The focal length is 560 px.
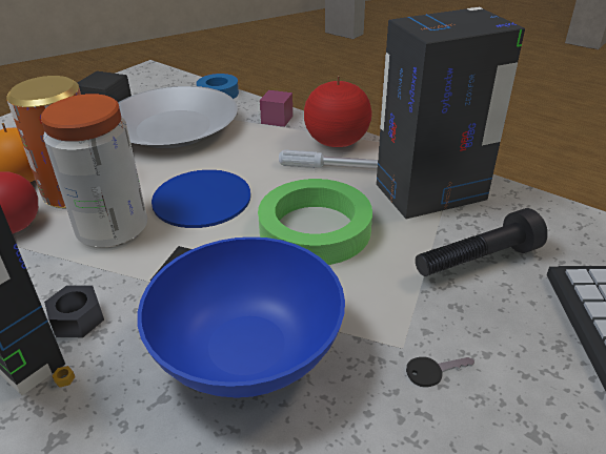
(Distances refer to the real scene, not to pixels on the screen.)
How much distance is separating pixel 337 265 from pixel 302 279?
64 mm

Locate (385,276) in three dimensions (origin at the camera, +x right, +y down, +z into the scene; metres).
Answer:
(0.072, 0.044, 0.493)

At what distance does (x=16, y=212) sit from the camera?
52.2cm

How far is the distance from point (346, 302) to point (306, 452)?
139mm

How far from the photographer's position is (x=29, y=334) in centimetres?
38.3

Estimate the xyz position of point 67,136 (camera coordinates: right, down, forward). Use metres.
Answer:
(-0.192, -0.074, 0.455)

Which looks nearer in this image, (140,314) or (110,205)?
(140,314)

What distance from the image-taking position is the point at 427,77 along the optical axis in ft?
1.545

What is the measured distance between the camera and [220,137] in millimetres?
703

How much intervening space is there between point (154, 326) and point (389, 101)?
11.78 inches

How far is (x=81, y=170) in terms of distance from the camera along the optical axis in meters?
0.472

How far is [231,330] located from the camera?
44.0cm

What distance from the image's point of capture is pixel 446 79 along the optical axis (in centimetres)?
47.9

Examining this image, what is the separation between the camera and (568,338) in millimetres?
435

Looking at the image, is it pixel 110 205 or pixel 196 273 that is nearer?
pixel 196 273

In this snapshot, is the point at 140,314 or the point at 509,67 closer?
the point at 140,314

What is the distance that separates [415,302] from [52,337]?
0.281m
